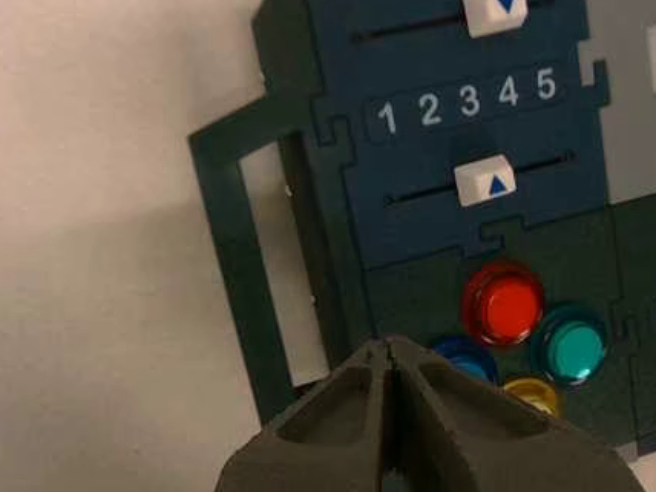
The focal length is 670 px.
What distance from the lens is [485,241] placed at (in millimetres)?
243

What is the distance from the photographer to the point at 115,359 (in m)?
0.312

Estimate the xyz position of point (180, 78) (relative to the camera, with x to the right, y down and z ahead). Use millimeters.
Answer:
(-65, -74, 296)

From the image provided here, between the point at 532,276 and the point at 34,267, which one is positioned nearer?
the point at 532,276

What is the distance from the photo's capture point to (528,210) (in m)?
0.244

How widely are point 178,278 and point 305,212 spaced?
9.8 centimetres

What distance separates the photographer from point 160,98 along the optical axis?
296 millimetres

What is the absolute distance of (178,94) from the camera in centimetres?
29.7

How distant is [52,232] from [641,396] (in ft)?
0.857

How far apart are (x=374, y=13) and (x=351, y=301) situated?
9.8 centimetres

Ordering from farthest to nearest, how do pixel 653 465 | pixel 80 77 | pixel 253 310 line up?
pixel 653 465, pixel 80 77, pixel 253 310

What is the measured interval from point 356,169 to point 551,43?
8.4cm

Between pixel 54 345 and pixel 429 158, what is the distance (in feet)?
0.629

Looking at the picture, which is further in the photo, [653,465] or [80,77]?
[653,465]

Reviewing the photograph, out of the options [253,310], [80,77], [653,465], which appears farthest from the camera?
[653,465]

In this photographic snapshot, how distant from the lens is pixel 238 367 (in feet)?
1.061

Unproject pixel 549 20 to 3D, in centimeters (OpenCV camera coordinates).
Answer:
(7.9, -8.0, 23.3)

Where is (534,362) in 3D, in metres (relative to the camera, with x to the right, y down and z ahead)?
(0.079, 0.045, 0.253)

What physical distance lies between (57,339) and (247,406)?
0.094 m

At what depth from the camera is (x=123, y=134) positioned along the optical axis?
0.970ft

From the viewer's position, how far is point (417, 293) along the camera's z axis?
24.0cm

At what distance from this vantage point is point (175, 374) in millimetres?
318

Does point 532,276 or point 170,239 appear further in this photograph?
point 170,239
